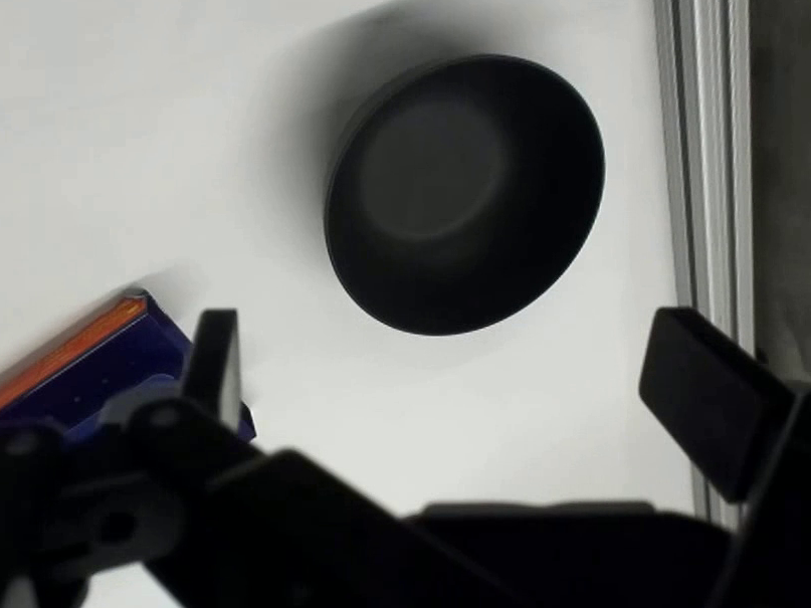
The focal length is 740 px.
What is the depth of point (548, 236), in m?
0.44
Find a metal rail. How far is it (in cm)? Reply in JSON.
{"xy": [717, 205], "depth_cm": 47.2}
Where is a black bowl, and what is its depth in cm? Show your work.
Pixel: (463, 195)
Edge pixels: (426, 67), (502, 320)
Span in pixels = sqrt((502 - 426)^2 + (320 - 67)^2) = 264 px
Actual span: about 15.8 cm
Distance from the camera = focal length * actual span / span in pixels = 740 * 15.8 / 264 = 44.3 cm
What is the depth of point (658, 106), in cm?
46.4
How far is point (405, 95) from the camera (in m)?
0.41
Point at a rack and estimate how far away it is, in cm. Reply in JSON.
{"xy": [118, 357], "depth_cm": 43.3}
